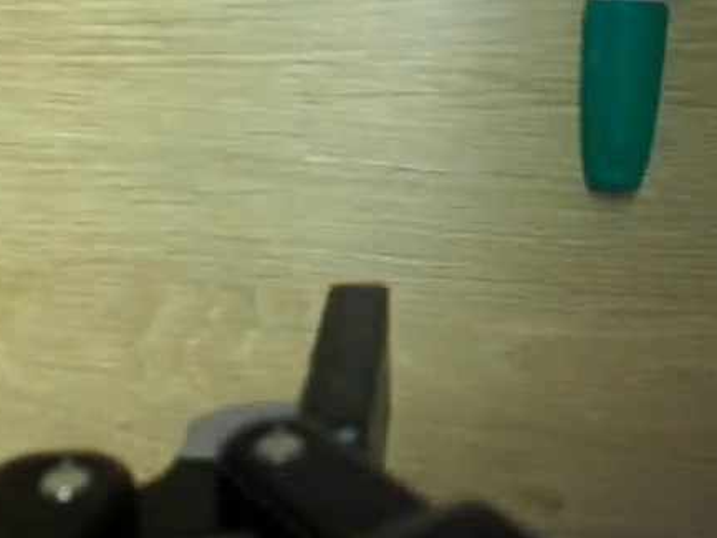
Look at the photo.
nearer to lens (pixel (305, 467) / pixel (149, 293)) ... pixel (305, 467)
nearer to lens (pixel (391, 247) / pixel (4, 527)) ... pixel (4, 527)
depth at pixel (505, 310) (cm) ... 35.3
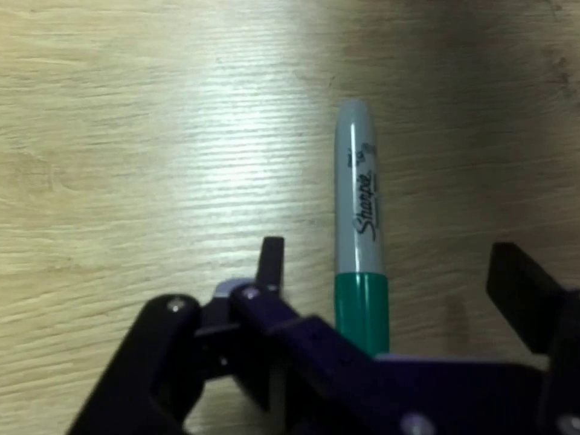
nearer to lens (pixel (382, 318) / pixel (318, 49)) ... pixel (382, 318)
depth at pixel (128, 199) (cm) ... 20.9
